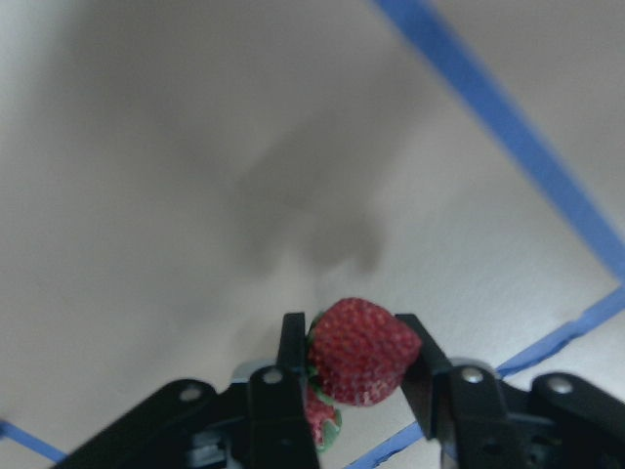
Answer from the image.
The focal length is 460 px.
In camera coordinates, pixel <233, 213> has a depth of 15.4 cm.
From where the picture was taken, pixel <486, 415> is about 8.9 cm away.
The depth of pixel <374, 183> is 14.8 cm.
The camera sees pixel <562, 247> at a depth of 15.7 cm.
